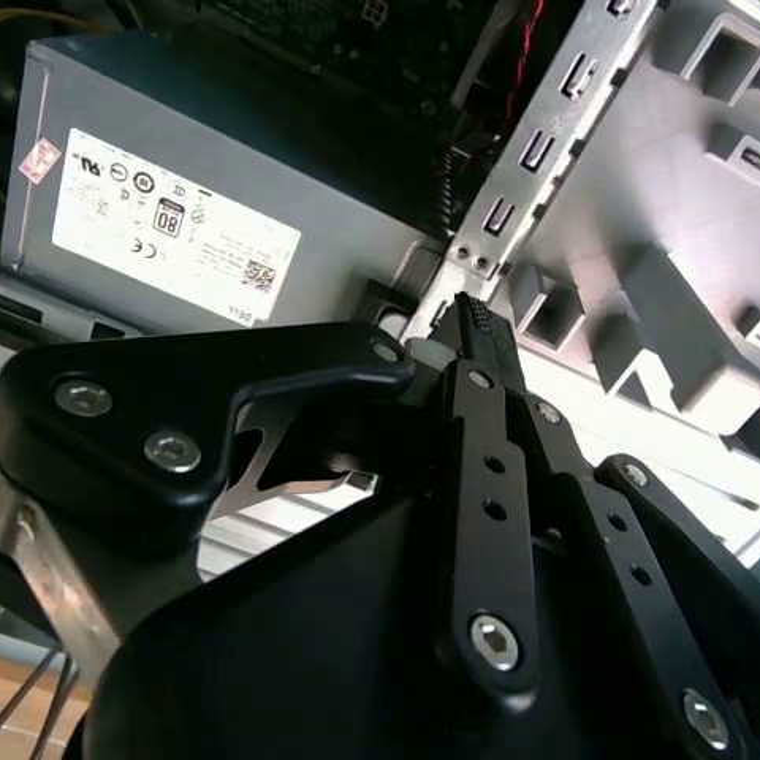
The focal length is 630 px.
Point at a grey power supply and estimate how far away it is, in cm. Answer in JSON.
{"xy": [184, 197], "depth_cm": 20.4}
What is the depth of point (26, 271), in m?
0.220
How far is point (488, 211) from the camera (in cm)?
18.9
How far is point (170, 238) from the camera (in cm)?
21.2
